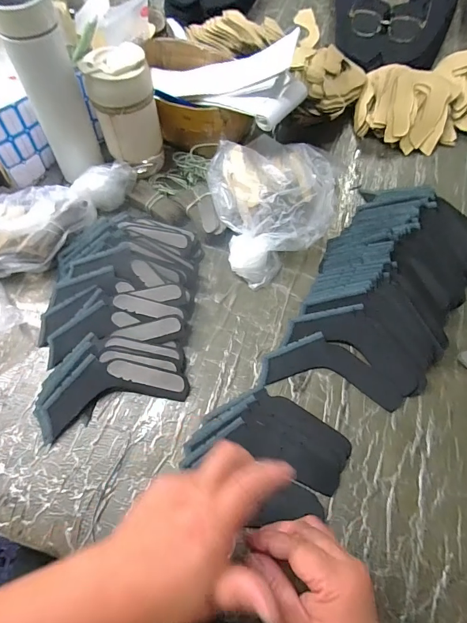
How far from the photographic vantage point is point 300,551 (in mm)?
260

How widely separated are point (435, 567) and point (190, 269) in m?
0.390

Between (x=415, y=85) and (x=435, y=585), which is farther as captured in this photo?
(x=415, y=85)

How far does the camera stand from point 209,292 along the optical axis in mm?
482

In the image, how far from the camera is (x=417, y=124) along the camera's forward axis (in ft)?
1.904

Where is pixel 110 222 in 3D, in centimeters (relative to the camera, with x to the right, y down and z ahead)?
(-16.1, -11.7, 49.5)

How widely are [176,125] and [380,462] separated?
51.5 centimetres

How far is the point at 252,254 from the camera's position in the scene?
0.474 meters

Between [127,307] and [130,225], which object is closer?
[127,307]

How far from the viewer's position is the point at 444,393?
412mm

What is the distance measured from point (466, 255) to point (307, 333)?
22.5 centimetres

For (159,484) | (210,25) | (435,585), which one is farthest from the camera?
(210,25)

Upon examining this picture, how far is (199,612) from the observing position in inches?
9.18

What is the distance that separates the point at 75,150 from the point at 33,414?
354mm

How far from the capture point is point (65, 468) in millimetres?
380

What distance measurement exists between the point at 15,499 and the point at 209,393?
8.35 inches

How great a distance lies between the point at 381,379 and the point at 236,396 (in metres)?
0.163

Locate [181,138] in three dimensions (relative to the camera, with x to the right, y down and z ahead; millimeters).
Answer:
(-79, -264, 574)

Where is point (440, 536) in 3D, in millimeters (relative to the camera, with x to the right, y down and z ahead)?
(192, 208, 349)

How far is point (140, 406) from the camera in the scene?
41.0cm

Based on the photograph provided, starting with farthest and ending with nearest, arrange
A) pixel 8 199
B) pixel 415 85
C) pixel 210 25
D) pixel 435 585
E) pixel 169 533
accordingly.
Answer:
pixel 210 25 > pixel 415 85 > pixel 8 199 > pixel 435 585 > pixel 169 533

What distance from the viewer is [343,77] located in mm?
604

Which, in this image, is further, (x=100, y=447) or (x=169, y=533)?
(x=100, y=447)
